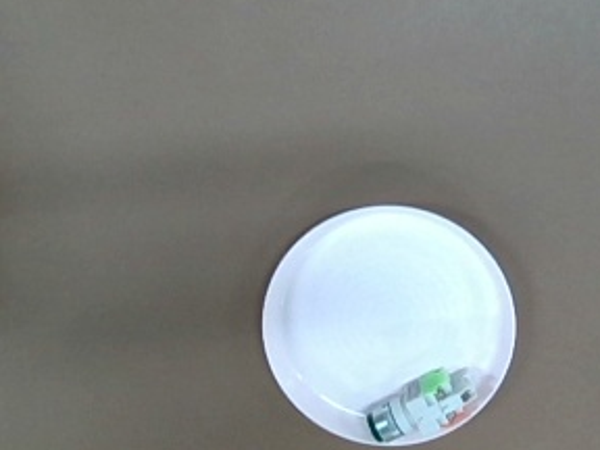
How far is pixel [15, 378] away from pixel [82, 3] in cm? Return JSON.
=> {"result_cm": 29.0}
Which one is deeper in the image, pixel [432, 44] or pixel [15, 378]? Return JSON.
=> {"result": "pixel [15, 378]"}
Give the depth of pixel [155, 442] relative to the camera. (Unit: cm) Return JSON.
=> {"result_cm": 64.9}
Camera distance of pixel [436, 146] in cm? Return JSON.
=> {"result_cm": 56.7}
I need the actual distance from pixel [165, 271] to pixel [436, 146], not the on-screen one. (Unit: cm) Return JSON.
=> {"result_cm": 22.1}
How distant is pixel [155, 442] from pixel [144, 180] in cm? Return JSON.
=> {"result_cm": 20.8}
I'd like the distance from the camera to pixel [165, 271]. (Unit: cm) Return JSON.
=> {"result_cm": 61.6}
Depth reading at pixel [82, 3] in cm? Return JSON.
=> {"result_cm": 58.1}
